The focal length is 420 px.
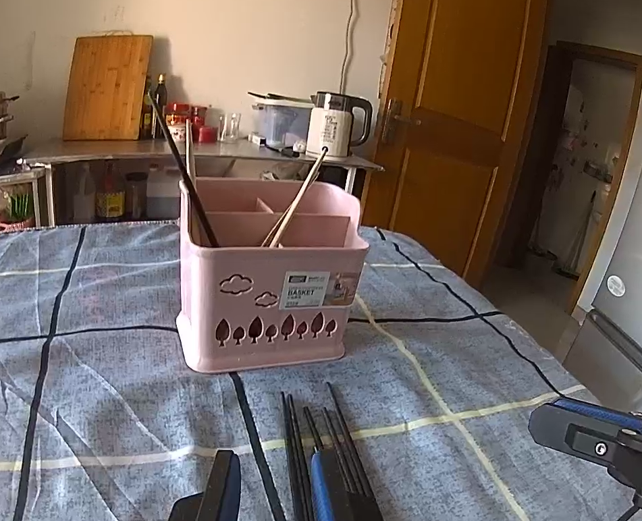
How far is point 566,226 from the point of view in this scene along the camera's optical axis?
3.451m

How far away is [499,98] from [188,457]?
6.234 ft

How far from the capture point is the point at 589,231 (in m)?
3.490

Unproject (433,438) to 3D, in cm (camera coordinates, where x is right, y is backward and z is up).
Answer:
(9.1, -29.7, -13.5)

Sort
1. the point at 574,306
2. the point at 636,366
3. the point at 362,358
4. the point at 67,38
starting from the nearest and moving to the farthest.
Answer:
the point at 362,358
the point at 636,366
the point at 67,38
the point at 574,306

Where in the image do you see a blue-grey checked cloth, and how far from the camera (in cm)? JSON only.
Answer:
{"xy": [14, 423], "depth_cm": 22.3}

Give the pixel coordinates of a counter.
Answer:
(203, 153)

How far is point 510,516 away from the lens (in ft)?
0.767

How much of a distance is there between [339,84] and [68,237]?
152.0 cm

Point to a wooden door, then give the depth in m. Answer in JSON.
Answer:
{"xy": [460, 106], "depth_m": 1.610}

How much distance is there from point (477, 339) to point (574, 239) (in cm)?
390.7

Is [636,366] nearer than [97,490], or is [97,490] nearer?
[97,490]

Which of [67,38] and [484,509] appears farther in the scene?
[67,38]

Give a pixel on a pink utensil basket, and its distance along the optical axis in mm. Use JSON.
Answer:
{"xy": [271, 295], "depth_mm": 327}

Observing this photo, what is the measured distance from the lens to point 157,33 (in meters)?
1.407

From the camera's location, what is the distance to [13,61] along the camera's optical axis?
1.193 metres

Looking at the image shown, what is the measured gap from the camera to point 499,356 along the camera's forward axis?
0.436 metres

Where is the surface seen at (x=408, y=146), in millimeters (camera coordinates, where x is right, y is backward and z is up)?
(351, -1603, 468)

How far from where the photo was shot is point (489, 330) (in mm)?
484

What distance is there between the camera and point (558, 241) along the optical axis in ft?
11.427

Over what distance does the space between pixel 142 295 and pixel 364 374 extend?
242 mm
